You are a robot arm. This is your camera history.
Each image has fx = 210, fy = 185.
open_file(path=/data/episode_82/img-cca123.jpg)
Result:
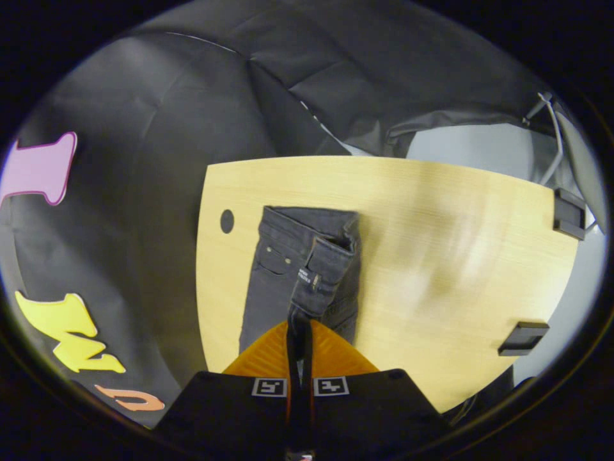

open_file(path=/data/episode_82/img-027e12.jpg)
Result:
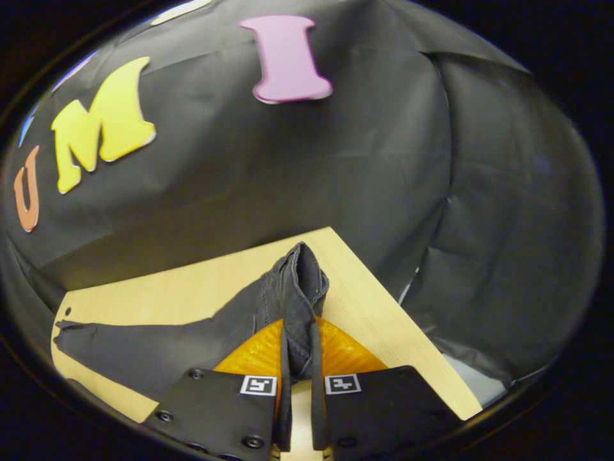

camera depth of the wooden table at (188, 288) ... 39.9 centimetres
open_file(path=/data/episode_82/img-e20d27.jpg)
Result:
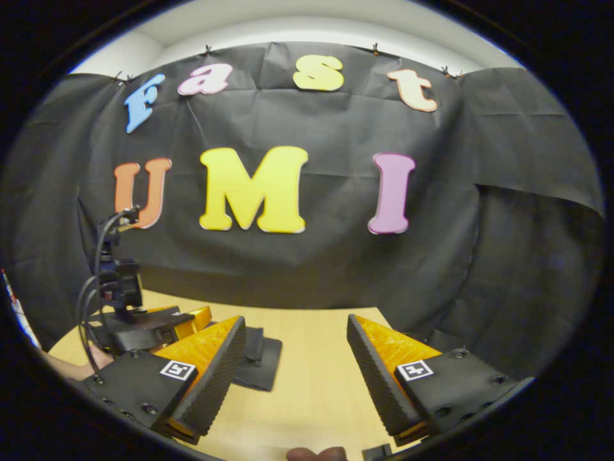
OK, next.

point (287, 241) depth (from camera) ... 66.3 centimetres
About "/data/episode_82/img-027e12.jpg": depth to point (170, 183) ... 32.9 centimetres
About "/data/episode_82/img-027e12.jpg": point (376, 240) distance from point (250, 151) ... 40.1 centimetres
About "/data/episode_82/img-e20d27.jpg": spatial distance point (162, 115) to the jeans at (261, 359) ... 111.4 centimetres
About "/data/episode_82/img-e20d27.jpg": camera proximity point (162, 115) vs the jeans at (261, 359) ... the jeans at (261, 359)
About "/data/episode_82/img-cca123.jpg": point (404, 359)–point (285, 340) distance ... 23.1 centimetres
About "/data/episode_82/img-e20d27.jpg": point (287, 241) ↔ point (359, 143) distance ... 44.7 centimetres
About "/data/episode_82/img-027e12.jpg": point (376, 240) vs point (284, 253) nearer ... point (284, 253)
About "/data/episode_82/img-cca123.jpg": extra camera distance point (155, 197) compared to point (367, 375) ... 23.8 centimetres
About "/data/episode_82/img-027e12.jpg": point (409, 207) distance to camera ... 48.9 centimetres
